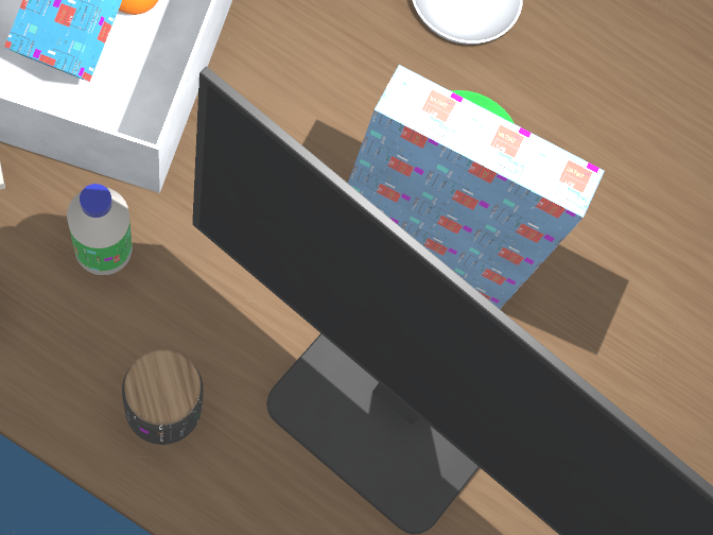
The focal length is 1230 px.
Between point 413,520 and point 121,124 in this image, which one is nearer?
point 413,520

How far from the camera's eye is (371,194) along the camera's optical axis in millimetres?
1246

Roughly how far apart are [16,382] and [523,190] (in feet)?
1.831

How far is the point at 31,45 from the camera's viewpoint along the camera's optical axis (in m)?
1.327

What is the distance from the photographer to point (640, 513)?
100.5 cm

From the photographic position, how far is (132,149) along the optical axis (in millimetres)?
1255

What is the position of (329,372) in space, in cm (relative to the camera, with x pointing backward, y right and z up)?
(-130.4, -2.9, -11.1)

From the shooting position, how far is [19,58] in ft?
4.498

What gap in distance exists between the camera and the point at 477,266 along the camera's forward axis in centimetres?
128.2

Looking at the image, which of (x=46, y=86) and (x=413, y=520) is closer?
(x=413, y=520)

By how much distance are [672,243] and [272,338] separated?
18.81 inches

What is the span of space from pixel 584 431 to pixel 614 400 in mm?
411

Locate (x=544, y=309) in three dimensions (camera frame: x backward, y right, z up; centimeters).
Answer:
(-137.1, 21.0, -4.7)

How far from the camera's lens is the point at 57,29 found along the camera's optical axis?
4.331 ft

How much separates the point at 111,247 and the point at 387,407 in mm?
331

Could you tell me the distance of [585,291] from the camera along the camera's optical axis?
1.385m

